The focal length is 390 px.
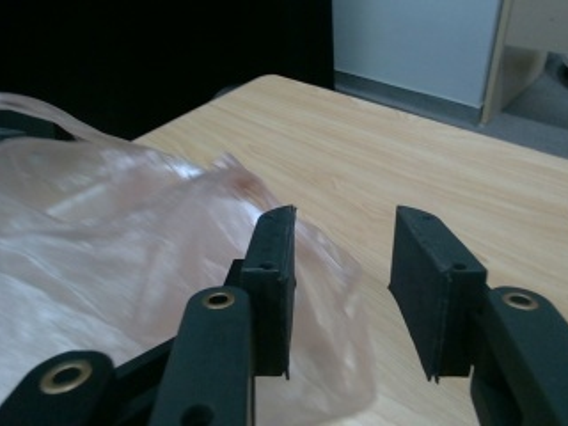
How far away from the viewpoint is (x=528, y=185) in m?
0.379

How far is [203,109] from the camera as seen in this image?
0.625 meters

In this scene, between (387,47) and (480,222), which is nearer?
(480,222)

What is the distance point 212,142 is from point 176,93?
2.765 ft

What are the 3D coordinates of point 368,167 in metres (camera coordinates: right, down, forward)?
(0.099, -0.053, 0.444)

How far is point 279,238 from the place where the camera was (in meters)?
0.083

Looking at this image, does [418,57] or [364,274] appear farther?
[418,57]

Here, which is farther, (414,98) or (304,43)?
(414,98)

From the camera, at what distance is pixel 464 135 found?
0.460m

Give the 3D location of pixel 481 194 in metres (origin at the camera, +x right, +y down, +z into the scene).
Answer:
(0.203, -0.019, 0.380)

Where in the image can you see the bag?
[98, 267]

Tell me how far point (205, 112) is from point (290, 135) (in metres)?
0.168

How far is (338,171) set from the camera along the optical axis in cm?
44.7

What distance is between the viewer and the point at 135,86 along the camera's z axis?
3.880 feet

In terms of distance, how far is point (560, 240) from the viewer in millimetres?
321

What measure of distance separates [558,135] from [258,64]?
1.156 metres

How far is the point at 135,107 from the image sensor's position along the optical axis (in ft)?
3.956

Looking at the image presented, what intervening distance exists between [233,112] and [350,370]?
0.442 m
